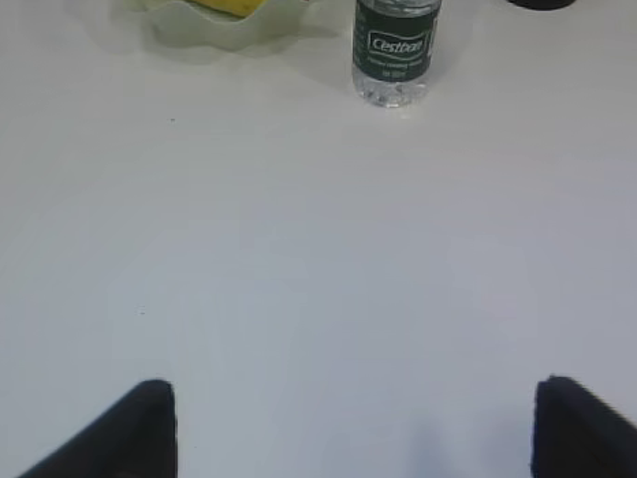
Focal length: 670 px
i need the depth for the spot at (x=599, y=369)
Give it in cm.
37.0 centimetres
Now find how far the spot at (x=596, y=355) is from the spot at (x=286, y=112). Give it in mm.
276 millimetres
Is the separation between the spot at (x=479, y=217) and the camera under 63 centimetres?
yes
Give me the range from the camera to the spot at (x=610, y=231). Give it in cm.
43.5 centimetres
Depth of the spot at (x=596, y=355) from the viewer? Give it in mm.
375 millimetres
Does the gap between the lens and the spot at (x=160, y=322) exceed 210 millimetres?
yes
